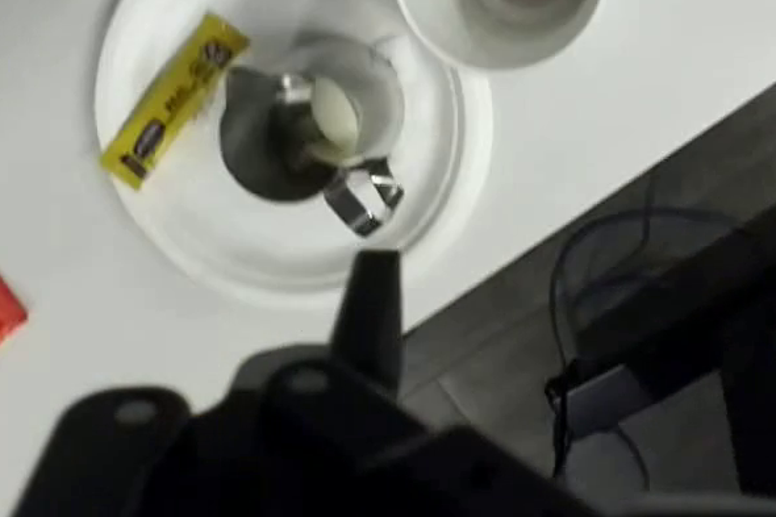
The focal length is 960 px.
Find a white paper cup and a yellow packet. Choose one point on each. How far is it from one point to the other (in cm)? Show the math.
White paper cup: at (492, 33), depth ≈ 43.0 cm
Yellow packet: at (175, 101), depth ≈ 54.2 cm
Gap across the image ≈ 17.8 cm
Depth gap = 54.2 - 43.0 = 11.2 cm
Total distance = √(gap across the image² + depth gap²) = √(17.8² + 11.2²) = 21.0 cm
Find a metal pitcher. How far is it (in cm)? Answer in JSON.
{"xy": [272, 146], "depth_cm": 46.1}
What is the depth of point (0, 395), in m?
0.609
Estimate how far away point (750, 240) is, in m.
1.329
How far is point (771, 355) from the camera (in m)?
1.070
